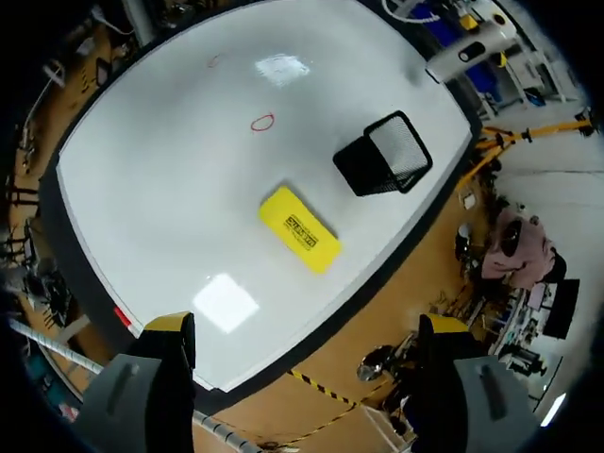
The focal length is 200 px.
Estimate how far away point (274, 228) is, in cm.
23.1
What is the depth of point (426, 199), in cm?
31.9
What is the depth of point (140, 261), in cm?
20.5
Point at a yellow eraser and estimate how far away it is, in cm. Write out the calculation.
Location: (284, 212)
Opposite edges: (268, 198), (331, 260)
Apparent size = √((331 - 268)² + (260 - 198)²) = 88 px
True size ≈ 10.9 cm
Distance = focal length × true size / apparent size = 200 × 10.9 / 88 = 24.8 cm
